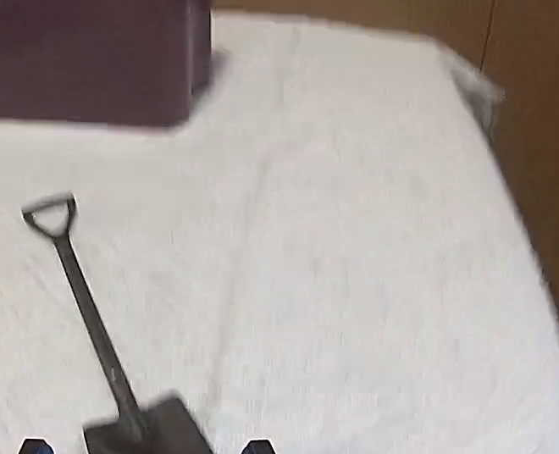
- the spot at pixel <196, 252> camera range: 20.0 cm
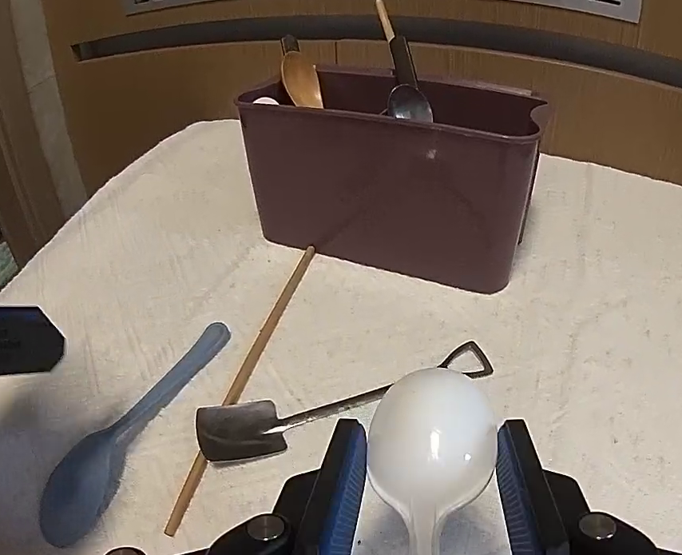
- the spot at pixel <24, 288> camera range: 34.2 cm
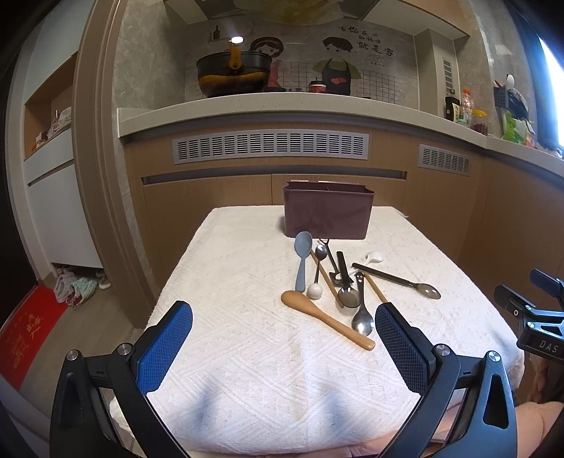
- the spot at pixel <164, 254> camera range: 73.4 cm
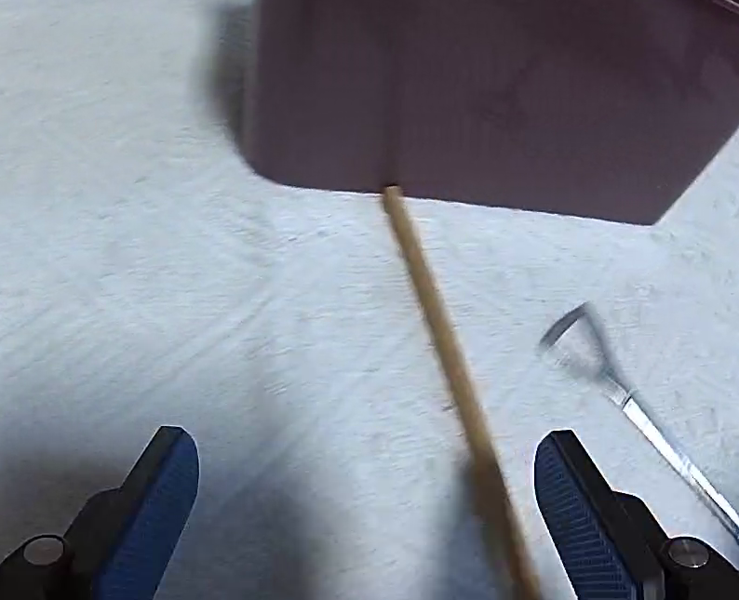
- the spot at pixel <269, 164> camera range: 17.9 cm
